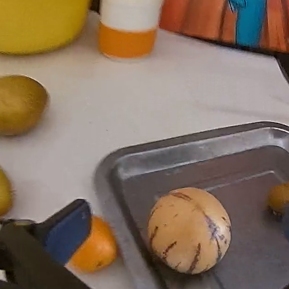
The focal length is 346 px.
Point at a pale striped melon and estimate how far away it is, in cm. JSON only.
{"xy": [189, 231], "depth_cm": 18.6}
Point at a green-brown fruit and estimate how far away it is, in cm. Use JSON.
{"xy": [11, 104], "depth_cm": 25.6}
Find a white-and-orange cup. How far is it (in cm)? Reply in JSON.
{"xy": [129, 26], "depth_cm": 41.2}
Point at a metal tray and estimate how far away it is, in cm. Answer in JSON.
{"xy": [110, 170], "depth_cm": 25.8}
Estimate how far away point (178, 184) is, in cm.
27.1
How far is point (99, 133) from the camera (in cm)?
31.0
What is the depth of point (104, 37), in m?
0.426
